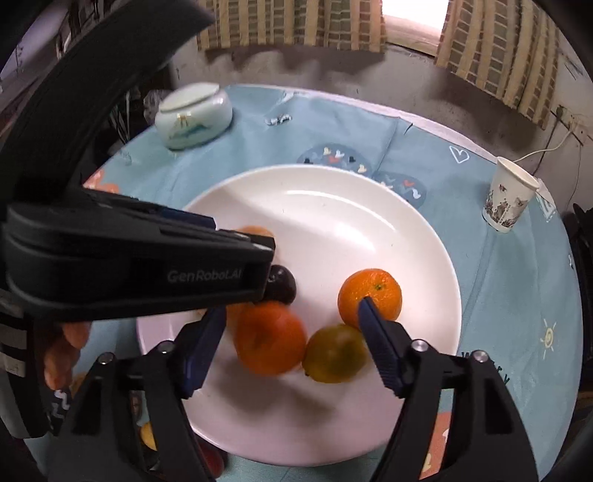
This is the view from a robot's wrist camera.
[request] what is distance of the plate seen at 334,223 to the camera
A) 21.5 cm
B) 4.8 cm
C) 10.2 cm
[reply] A) 21.5 cm
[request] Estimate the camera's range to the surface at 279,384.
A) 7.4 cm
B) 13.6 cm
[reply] B) 13.6 cm
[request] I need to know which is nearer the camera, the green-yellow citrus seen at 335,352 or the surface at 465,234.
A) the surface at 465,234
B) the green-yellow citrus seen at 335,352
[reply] B) the green-yellow citrus seen at 335,352
